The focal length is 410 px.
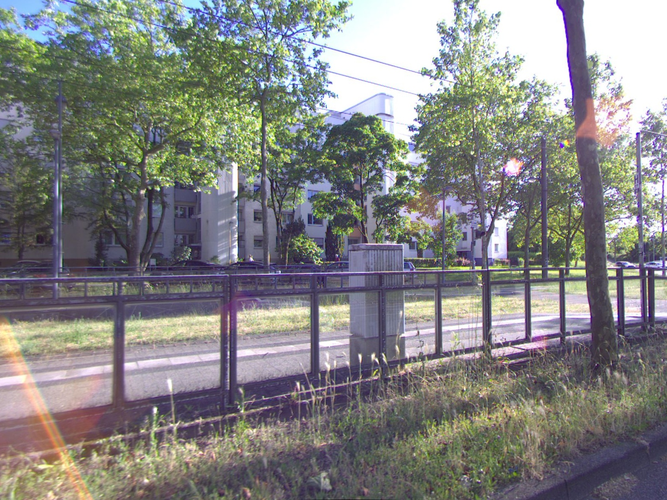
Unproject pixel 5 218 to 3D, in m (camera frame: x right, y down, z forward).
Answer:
(-22.74, -2.05, 29.53)

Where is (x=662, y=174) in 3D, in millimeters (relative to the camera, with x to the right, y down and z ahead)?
(23628, -5187, 28483)

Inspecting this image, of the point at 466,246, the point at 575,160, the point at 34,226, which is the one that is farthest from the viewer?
the point at 466,246

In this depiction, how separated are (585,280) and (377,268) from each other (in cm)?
243

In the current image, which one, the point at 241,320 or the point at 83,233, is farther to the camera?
the point at 83,233

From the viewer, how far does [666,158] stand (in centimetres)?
2859

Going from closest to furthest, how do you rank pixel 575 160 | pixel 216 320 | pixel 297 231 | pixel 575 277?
pixel 575 160 < pixel 575 277 < pixel 216 320 < pixel 297 231

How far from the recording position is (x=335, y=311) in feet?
34.1

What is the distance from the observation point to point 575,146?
4.41m

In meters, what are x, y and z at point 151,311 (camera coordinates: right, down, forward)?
(-4.64, 1.52, 10.69)

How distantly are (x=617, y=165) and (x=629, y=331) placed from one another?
119 feet

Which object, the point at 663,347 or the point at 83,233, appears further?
the point at 83,233

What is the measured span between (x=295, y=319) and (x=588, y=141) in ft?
21.8

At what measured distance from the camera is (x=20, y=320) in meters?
9.34

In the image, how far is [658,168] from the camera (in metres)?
29.1

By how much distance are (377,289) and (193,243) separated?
134ft

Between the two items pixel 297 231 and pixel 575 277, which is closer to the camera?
pixel 575 277

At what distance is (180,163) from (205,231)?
14.0 m

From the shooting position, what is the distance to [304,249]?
43210mm

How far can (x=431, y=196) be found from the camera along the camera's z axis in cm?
3478

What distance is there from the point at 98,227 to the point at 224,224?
1034 cm

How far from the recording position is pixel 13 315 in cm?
944

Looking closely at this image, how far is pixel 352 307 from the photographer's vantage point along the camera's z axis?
3.99m
